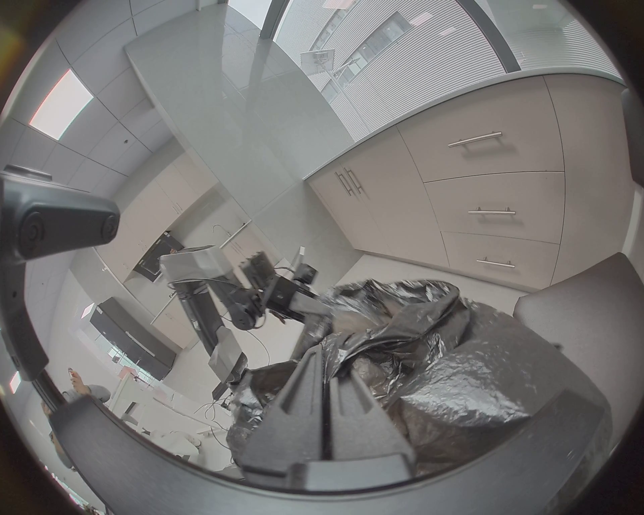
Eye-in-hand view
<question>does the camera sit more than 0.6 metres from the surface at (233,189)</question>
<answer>yes</answer>
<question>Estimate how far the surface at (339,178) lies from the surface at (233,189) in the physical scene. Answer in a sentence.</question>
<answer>The surface at (233,189) and the surface at (339,178) sit about 0.638 metres from each other.</answer>
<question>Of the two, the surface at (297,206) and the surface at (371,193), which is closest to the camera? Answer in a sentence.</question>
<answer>The surface at (297,206) and the surface at (371,193) differ in depth, and the closer of them is the surface at (371,193).</answer>
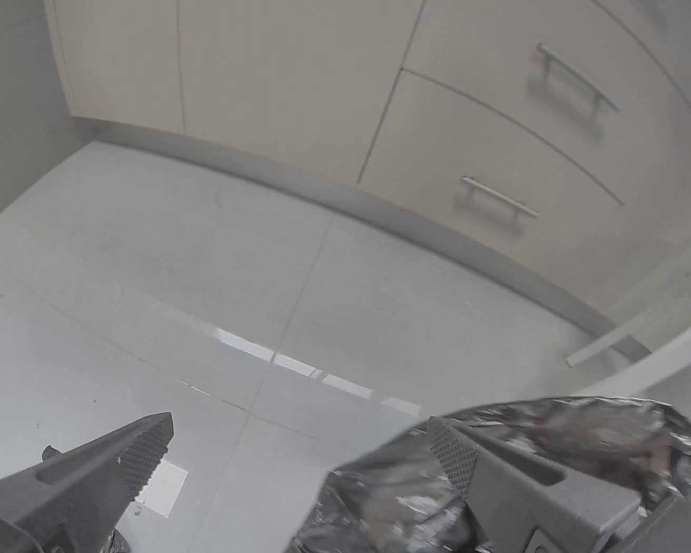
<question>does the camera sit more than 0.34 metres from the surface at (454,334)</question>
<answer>yes</answer>
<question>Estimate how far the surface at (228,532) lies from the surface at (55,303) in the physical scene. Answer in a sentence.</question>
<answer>The surface at (55,303) and the surface at (228,532) sit about 0.454 metres from each other.</answer>
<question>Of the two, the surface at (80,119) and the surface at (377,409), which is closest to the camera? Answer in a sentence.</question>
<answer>The surface at (80,119) and the surface at (377,409) differ in depth, and the closer of them is the surface at (377,409).</answer>
